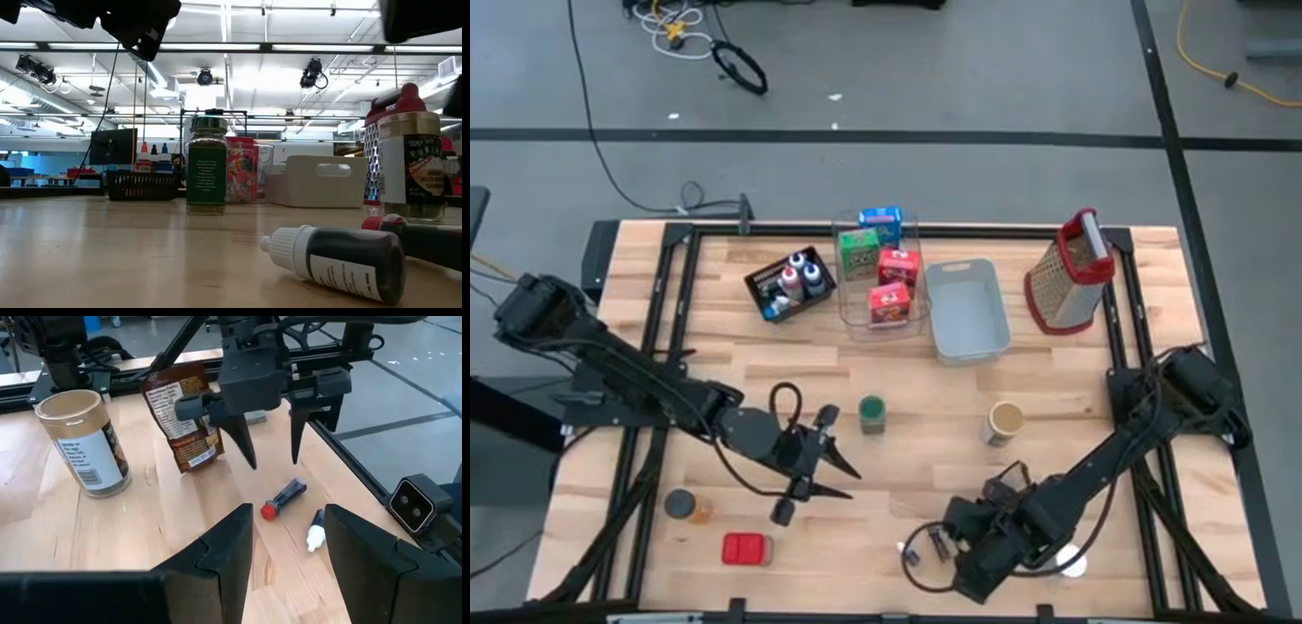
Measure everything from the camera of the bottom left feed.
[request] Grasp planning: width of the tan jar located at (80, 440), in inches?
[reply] 2.3 in
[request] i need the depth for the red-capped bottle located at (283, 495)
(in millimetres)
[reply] 325 mm
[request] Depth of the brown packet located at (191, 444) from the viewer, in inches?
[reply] 12.5 in
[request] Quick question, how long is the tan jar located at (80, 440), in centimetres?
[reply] 12.0 cm
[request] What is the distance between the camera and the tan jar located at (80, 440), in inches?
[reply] 11.0 in
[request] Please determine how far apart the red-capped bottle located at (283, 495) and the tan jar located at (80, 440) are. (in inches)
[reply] 8.6 in
